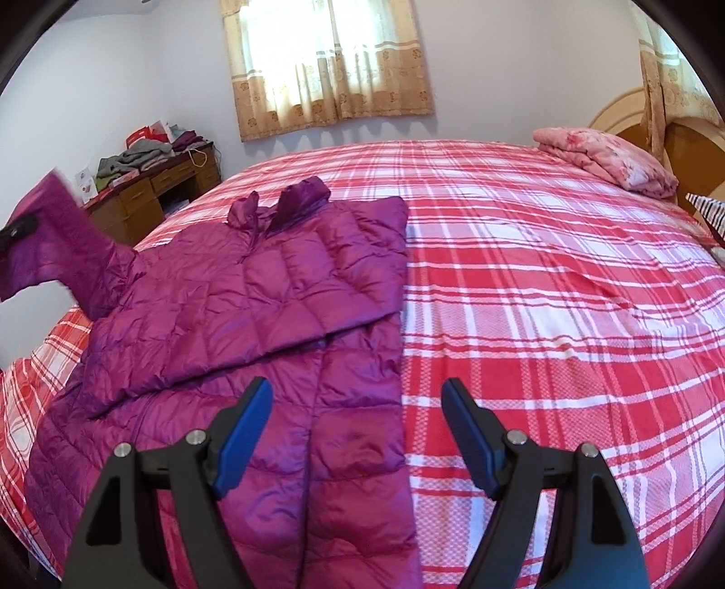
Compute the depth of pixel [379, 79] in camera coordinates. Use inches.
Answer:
That's 57.0 in.
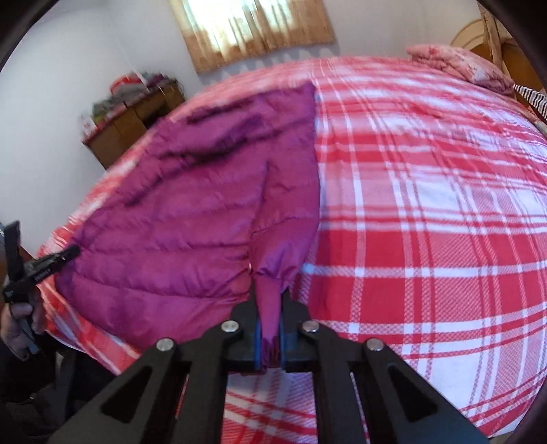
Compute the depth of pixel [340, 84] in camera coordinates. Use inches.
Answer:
That's 16.4 in.
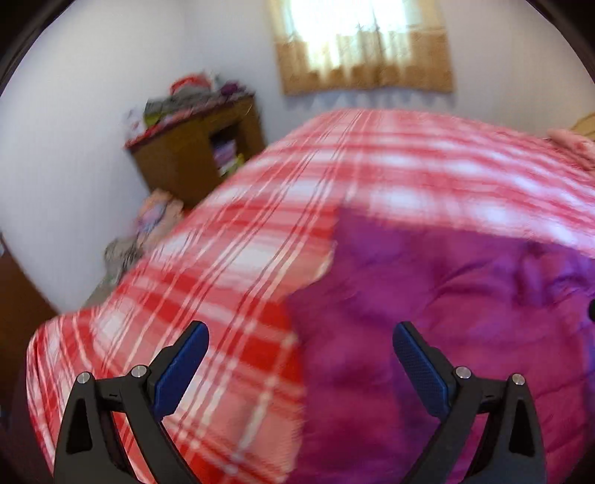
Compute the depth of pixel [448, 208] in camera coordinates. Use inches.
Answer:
That's 11.0 in.
